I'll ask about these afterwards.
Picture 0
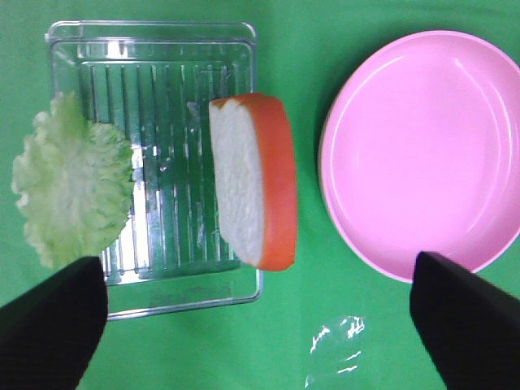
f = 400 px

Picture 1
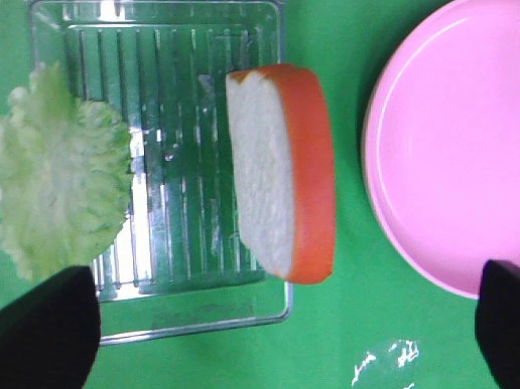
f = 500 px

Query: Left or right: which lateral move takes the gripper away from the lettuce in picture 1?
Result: Right.
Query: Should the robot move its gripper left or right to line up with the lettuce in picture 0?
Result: Left.
